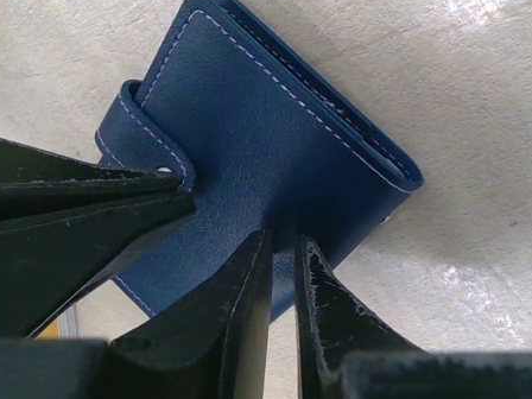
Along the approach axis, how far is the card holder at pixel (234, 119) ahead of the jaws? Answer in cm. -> About 2.1 centimeters.
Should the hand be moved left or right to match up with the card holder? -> Left.
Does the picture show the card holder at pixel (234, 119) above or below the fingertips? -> Above.
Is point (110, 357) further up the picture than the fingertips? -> No.
